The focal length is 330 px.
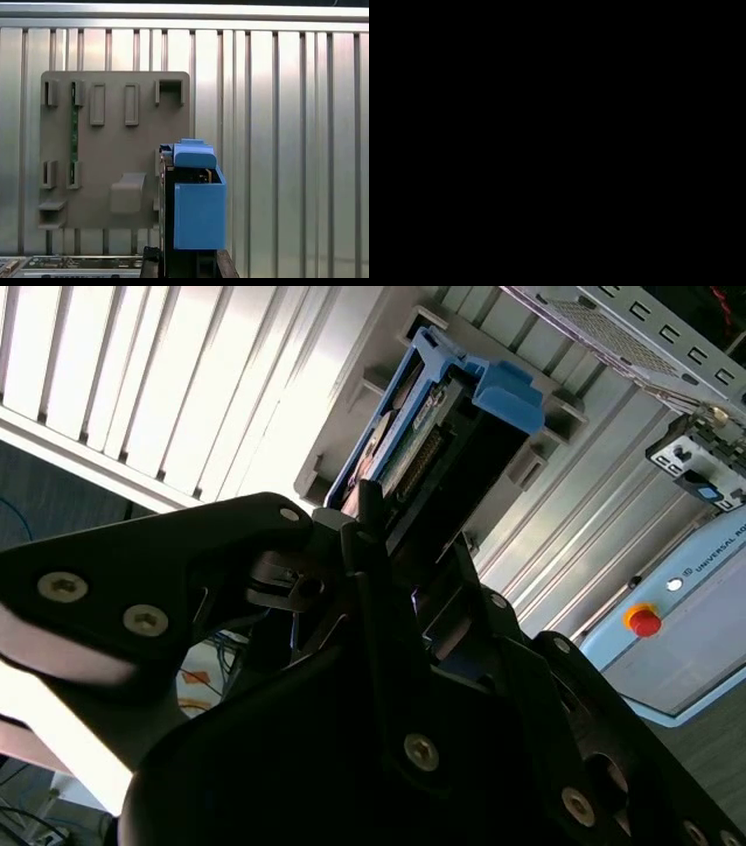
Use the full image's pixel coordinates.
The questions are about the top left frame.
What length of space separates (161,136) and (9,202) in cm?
23.3

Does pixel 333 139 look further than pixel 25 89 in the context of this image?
Yes

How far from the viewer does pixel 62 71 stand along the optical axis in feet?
1.466

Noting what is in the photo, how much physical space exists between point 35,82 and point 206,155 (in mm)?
399

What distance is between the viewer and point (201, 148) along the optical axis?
0.437ft

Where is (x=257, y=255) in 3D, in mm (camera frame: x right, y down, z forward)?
(102, 163, 484)

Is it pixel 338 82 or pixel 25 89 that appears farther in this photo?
pixel 338 82

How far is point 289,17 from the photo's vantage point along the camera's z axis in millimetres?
477

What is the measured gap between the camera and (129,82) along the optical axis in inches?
17.76

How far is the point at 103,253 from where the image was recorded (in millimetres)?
469

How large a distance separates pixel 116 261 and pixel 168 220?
0.347 metres

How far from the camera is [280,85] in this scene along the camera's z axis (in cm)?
48.0

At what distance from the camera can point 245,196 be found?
481 millimetres

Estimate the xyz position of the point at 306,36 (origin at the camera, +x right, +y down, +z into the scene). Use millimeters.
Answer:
(176, -147, 479)

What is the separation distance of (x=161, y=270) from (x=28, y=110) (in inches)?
15.46

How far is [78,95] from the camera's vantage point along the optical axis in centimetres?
43.3
